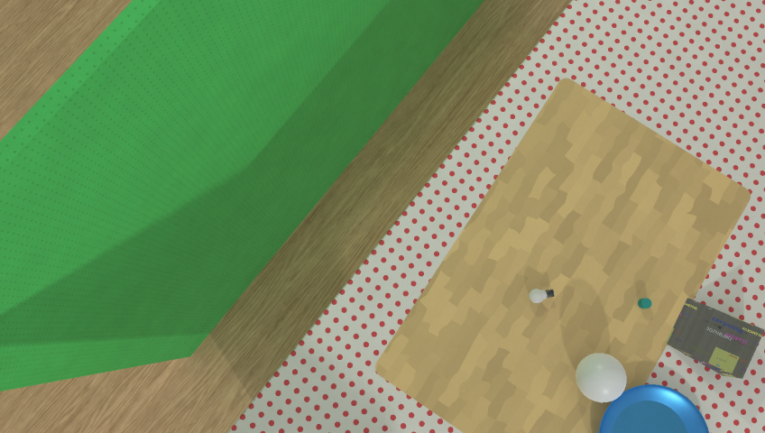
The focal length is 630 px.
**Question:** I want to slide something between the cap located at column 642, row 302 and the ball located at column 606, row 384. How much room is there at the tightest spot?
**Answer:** 9.2 cm

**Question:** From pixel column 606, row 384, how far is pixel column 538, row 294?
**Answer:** 15.0 cm

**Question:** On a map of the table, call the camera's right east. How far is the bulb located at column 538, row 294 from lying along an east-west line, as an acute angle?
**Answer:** 11 degrees

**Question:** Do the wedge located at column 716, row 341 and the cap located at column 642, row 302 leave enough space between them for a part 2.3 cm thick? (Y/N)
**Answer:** Y

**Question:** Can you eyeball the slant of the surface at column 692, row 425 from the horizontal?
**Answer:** 26 degrees

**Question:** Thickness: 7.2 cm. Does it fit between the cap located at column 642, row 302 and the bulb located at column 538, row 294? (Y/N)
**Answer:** Y

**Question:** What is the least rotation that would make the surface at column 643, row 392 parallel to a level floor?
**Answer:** 28 degrees

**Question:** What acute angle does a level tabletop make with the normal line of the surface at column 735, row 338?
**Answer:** 63 degrees

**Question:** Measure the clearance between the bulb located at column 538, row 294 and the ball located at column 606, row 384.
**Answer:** 9.3 cm

